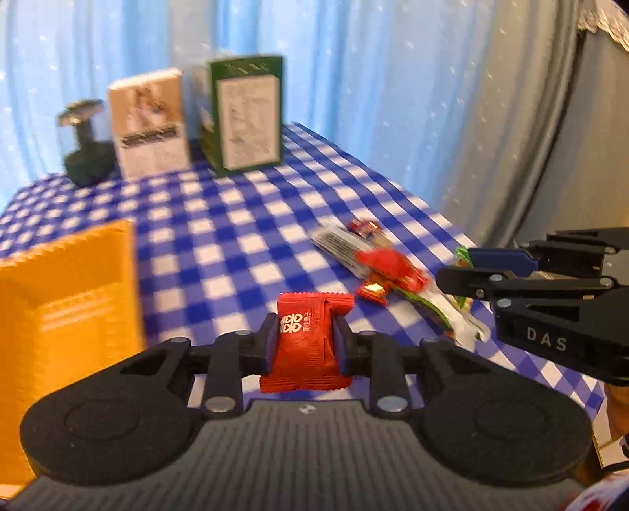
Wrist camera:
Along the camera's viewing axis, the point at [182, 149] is 48.3 centimeters out.
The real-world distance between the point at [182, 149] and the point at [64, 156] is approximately 27.4 centimeters.
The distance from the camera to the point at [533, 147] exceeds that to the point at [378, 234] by 46.7 centimeters.
